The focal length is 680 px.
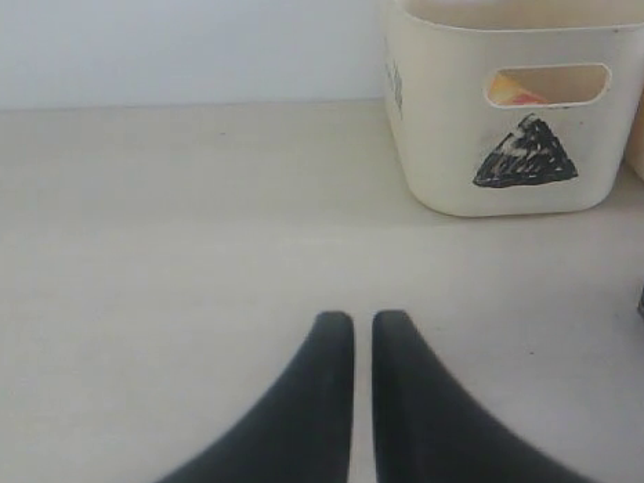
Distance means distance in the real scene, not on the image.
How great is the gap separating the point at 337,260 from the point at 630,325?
187 millimetres

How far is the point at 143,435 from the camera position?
353mm

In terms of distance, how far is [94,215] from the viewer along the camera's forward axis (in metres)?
0.525

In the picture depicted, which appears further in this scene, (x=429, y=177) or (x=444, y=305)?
(x=429, y=177)

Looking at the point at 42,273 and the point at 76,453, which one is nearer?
the point at 76,453

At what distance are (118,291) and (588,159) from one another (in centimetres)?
32.6

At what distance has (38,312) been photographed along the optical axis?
435 millimetres

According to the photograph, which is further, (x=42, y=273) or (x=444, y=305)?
(x=42, y=273)

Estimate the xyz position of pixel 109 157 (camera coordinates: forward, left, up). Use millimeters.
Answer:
(604, 184, 74)

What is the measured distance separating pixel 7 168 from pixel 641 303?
0.504 meters

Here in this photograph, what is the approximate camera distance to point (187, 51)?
65.7cm

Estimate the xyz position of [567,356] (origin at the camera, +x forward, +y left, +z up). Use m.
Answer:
(0.380, -0.138, -0.064)

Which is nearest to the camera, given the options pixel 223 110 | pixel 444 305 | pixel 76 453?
pixel 76 453

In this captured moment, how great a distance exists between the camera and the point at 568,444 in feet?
1.089

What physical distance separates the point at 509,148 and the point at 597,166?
2.77 inches

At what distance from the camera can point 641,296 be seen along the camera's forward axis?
0.390 meters

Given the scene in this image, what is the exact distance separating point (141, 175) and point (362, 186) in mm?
184

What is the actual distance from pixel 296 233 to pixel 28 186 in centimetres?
23.1

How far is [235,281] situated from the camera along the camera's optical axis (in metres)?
0.450

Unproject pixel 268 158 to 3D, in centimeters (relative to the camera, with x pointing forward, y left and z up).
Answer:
(59.0, 4.6, 7.2)

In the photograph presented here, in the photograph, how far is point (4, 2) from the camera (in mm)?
627

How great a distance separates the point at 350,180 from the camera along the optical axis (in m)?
0.552

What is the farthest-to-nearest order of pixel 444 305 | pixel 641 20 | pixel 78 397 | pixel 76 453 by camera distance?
1. pixel 641 20
2. pixel 444 305
3. pixel 78 397
4. pixel 76 453
